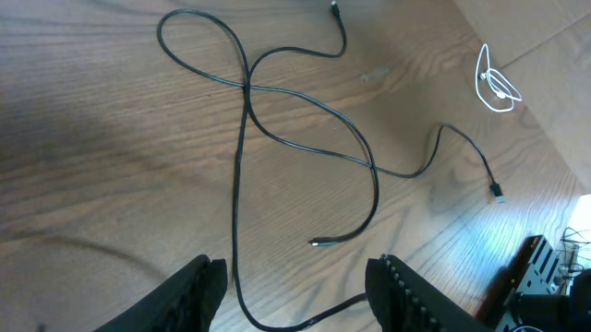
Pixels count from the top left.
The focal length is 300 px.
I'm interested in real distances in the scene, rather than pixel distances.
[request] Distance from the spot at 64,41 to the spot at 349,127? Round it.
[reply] The distance is about 38 cm.
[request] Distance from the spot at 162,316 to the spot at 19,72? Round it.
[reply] The distance is about 36 cm.
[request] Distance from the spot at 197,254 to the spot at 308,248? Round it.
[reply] The distance is about 13 cm.
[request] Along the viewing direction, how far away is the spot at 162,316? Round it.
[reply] I'd say 6 cm.
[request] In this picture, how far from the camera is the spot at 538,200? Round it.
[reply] About 67 cm from the camera.
